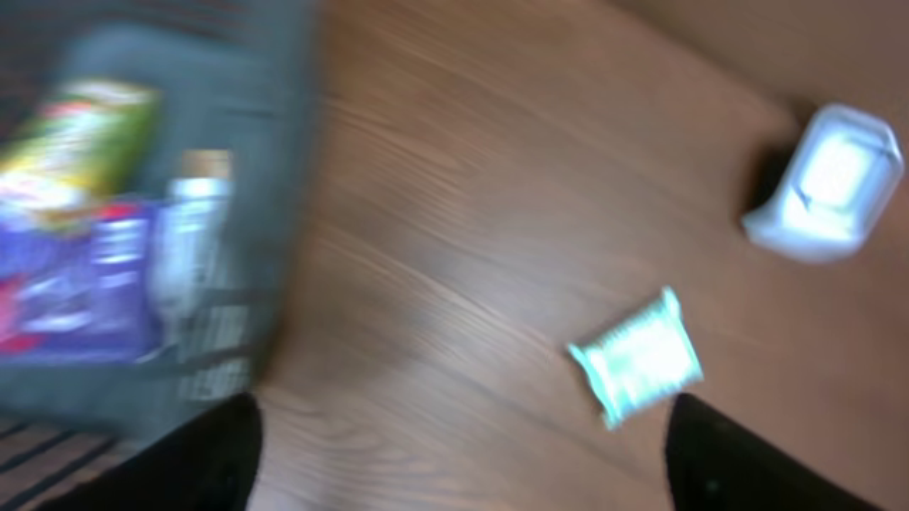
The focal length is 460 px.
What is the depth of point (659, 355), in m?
0.469
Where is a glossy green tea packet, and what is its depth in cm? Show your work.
Position in the image: (639, 362)
Opposite edges: (591, 385), (685, 331)
Size in the image = √((685 − 591)² + (385 − 331)²) = 108 px
Physical size ≈ 11.5 cm
Distance = focal length × physical size ÷ size in the image = 460 × 11.5 ÷ 108 = 49.0 cm
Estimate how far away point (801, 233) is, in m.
0.471
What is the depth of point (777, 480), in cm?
6.4
